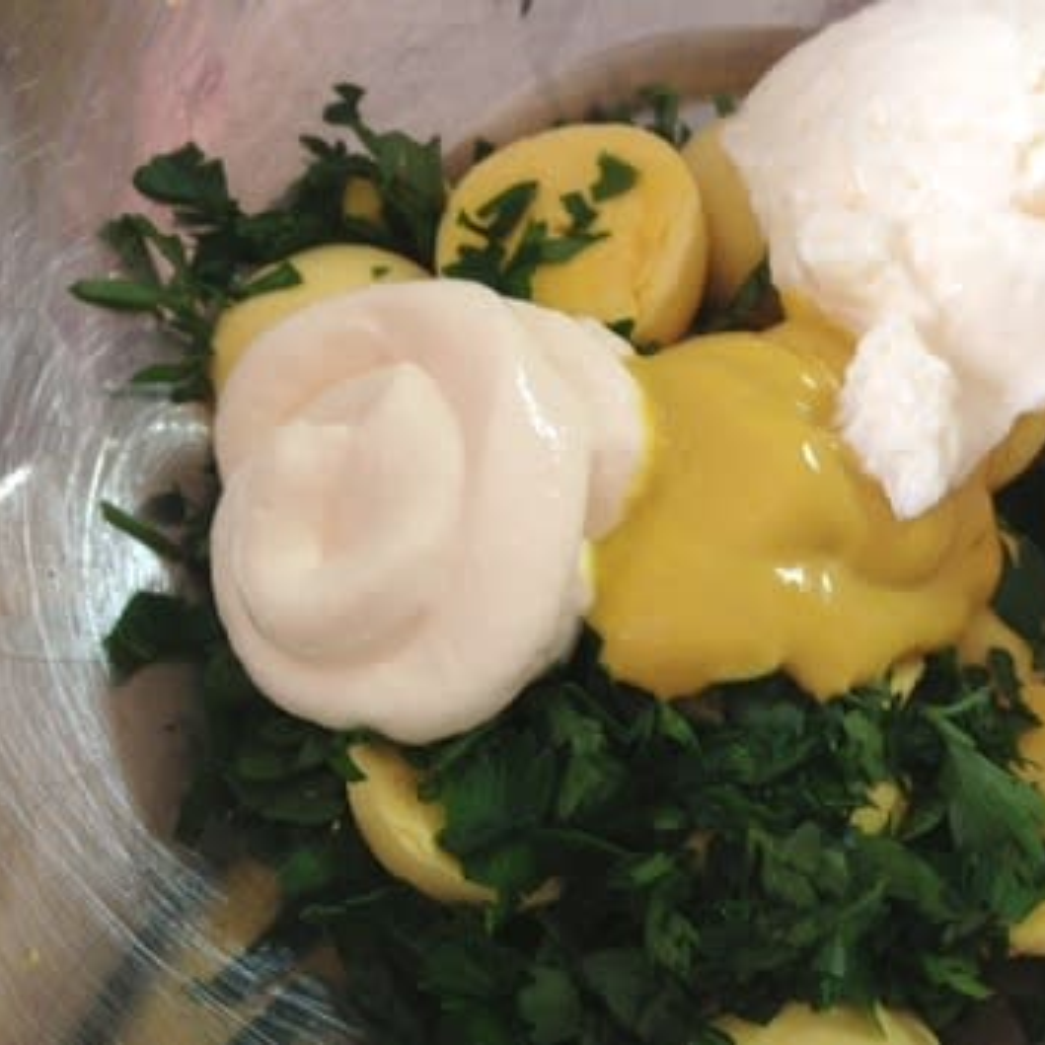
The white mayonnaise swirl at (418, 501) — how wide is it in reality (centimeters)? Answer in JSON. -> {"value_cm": 5.3}
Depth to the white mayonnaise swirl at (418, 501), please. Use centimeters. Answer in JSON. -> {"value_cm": 27.6}
